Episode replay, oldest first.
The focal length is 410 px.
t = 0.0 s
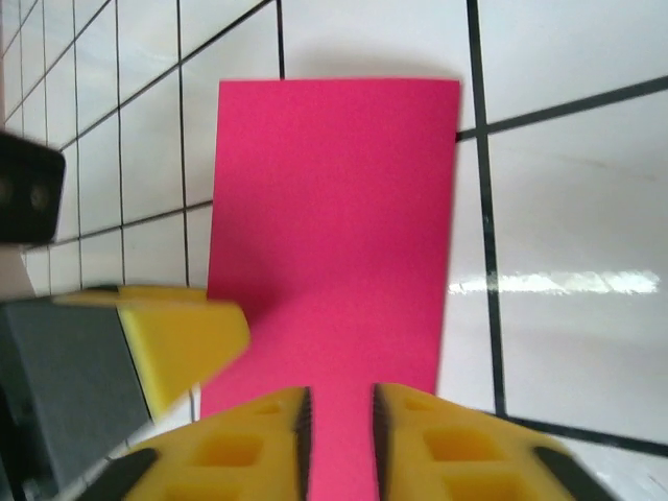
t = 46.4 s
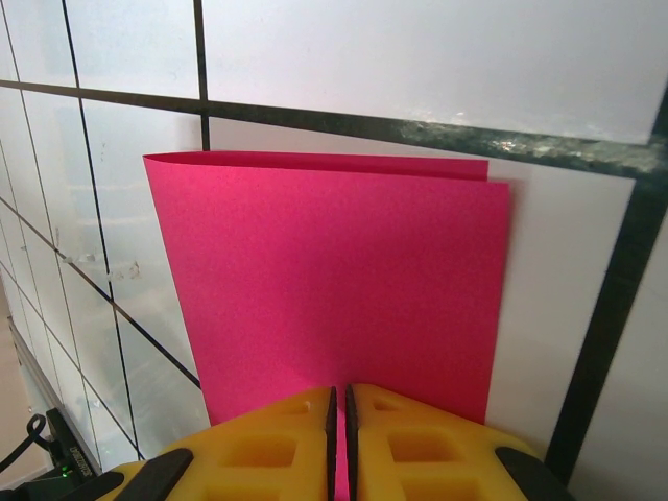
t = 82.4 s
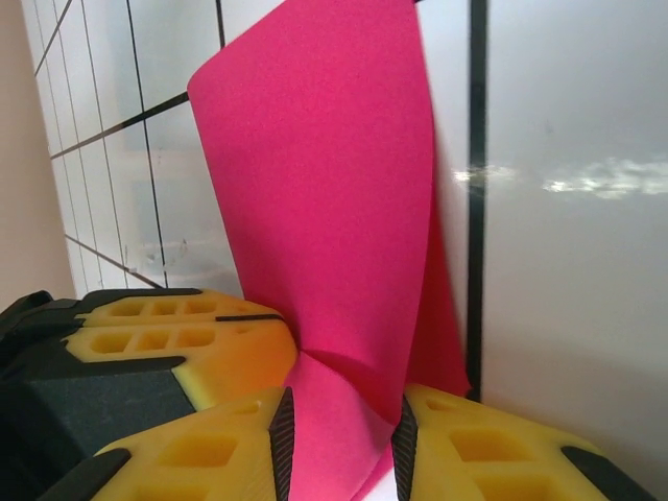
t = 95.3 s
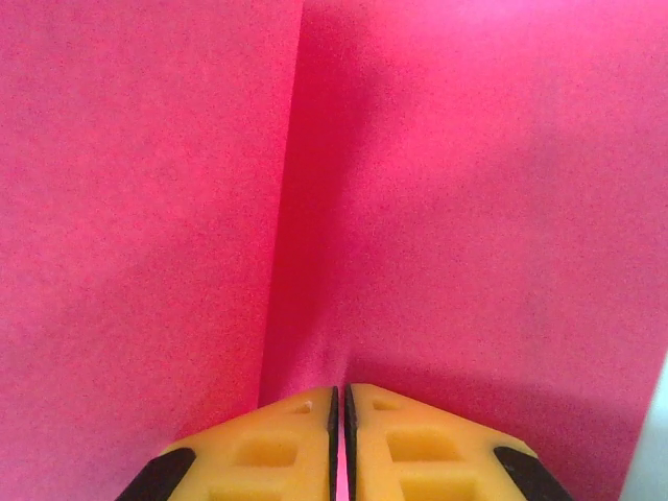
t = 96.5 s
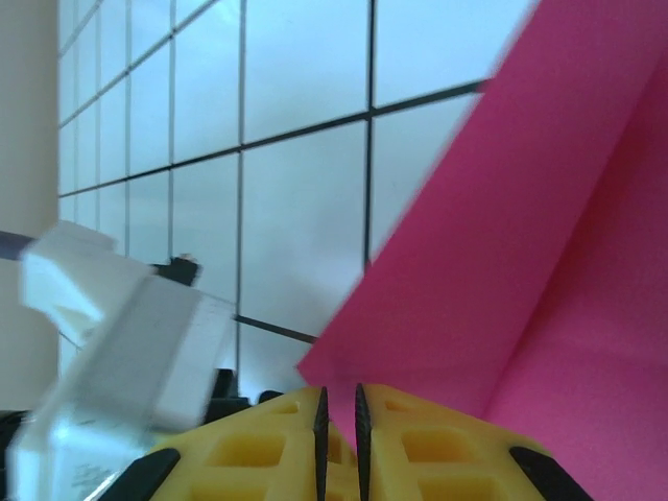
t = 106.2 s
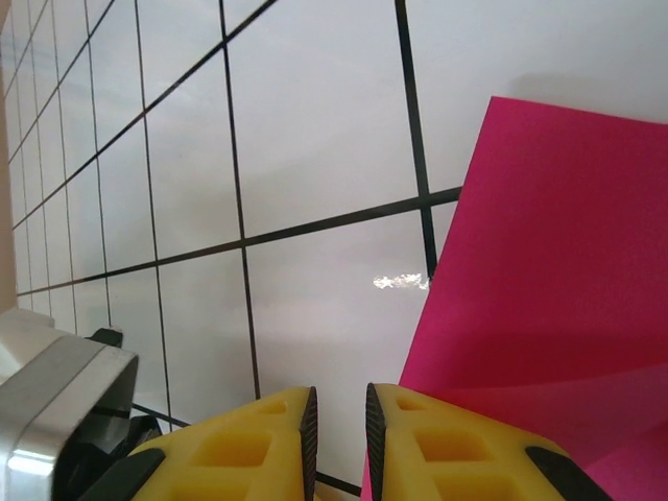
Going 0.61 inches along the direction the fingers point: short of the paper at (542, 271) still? yes
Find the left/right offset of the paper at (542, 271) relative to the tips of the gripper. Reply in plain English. 2.1 inches to the right, more or less.
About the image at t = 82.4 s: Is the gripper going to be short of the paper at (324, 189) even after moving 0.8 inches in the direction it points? yes
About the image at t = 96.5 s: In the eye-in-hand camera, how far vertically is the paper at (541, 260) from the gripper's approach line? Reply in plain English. 0.9 inches up in the wrist view.
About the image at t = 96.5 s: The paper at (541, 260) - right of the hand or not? yes
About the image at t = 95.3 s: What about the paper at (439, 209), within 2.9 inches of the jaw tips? yes
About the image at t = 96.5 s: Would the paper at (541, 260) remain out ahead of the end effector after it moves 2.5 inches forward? no
